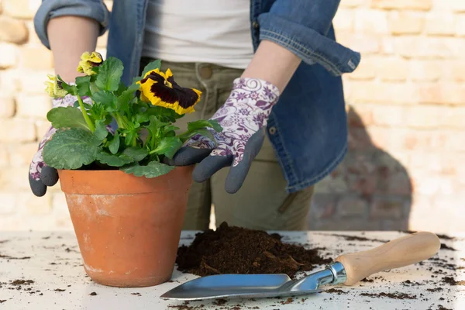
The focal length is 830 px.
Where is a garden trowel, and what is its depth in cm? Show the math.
Pixel: (315, 280)
Endpoints: (161, 297), (438, 248)
Apparent span = √((438 − 161)² + (297 − 248)²) = 281 px
Actual span ≈ 32.9 cm
Depth = focal length × actual span / apparent span = 830 × 32.9 / 281 = 97.2 cm
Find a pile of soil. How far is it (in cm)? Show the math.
Pixel: (244, 253)
Endpoints: (177, 252), (331, 260)
Apparent span = √((331 − 177)² + (260 − 252)²) = 154 px
Actual span ≈ 19.6 cm
Depth = focal length × actual span / apparent span = 830 × 19.6 / 154 = 105.6 cm
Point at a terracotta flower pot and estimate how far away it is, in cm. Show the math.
Pixel: (128, 222)
Endpoints: (58, 171), (173, 267)
Apparent span = √((173 − 58)² + (267 − 171)²) = 150 px
Actual span ≈ 17.4 cm
Depth = focal length × actual span / apparent span = 830 × 17.4 / 150 = 96.3 cm
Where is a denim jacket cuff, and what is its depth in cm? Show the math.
Pixel: (308, 44)
Endpoints: (258, 20), (356, 67)
Apparent span = √((356 − 258)² + (67 − 20)²) = 109 px
Actual span ≈ 15.1 cm
Depth = focal length × actual span / apparent span = 830 × 15.1 / 109 = 115.0 cm
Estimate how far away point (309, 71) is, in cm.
136.0
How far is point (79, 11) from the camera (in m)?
1.19
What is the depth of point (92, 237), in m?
0.97
